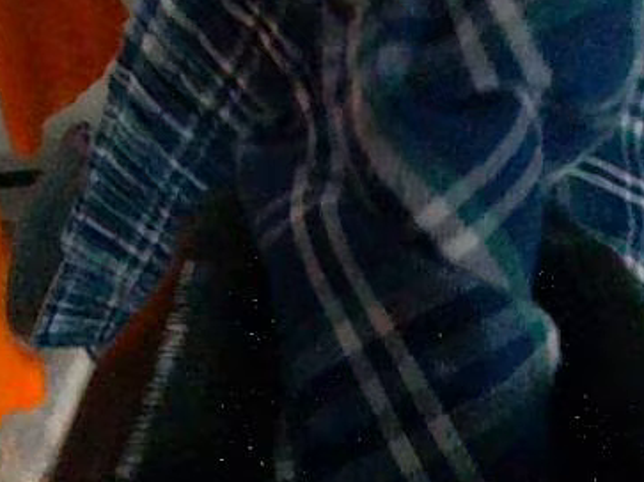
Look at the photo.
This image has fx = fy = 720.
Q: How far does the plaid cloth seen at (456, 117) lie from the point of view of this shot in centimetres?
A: 6.1
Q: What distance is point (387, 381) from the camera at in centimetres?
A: 6.2
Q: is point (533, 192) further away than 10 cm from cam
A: No
